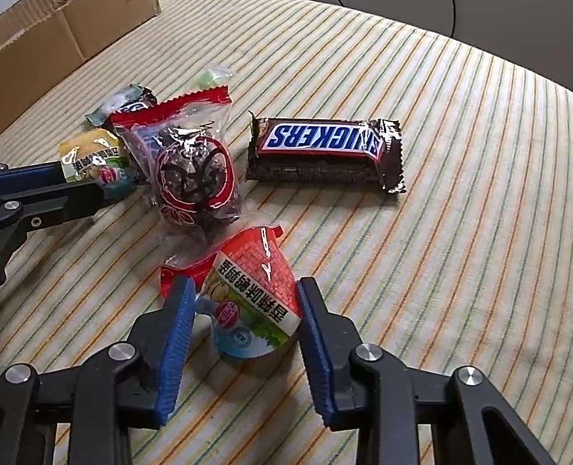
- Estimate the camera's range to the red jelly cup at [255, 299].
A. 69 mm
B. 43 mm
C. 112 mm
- C.
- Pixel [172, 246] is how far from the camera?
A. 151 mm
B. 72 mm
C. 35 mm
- A.
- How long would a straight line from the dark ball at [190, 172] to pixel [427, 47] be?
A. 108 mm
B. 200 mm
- B.
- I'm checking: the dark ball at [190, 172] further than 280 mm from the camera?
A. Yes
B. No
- B.
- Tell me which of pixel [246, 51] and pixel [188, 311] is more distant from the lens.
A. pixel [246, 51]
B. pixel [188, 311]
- A.
